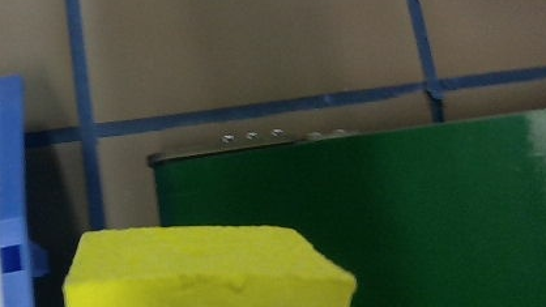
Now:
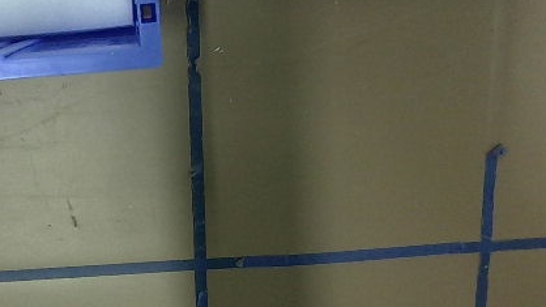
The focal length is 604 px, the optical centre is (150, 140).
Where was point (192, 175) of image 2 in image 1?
out of view
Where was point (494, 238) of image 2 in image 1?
out of view
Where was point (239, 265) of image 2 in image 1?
out of view
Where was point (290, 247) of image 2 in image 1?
out of view
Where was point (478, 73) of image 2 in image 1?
out of view
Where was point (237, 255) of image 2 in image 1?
out of view
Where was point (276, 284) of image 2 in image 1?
out of view
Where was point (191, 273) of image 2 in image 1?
out of view
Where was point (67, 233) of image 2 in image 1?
out of view
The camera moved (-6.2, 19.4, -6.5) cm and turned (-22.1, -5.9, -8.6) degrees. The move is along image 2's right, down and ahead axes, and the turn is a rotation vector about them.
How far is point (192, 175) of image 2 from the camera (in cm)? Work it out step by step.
In image 1: out of view, so can't triangulate
Depth by eye ≈ 48.9 cm
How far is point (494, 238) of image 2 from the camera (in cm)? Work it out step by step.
In image 1: out of view, so can't triangulate
Depth by eye ≈ 50.2 cm
